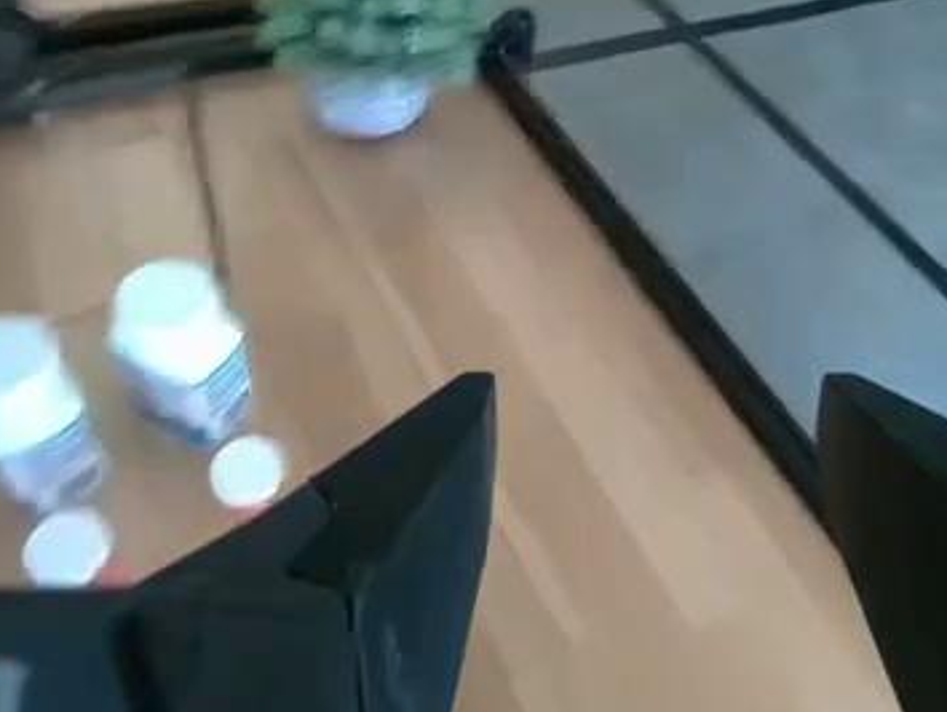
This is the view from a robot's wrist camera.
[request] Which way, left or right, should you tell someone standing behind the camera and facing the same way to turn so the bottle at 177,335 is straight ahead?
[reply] Left
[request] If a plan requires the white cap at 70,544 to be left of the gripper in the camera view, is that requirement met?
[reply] Yes
